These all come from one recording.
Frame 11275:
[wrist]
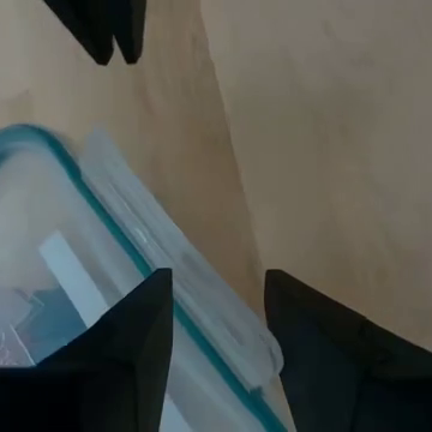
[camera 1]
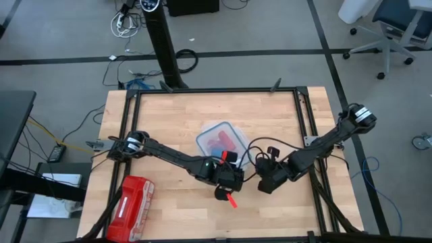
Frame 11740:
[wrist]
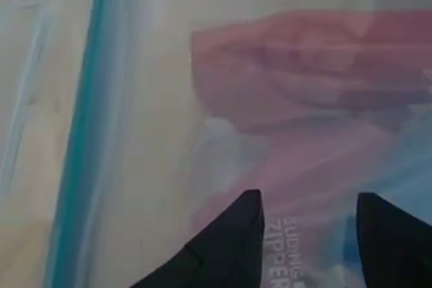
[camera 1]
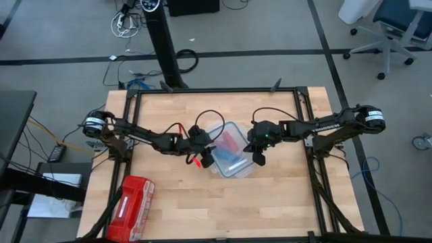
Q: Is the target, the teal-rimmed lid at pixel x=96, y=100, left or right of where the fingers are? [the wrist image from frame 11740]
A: left
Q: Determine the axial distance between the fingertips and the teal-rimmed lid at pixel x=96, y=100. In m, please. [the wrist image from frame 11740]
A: 0.092
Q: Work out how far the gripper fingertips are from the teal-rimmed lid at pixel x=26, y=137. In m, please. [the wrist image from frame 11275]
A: 0.217
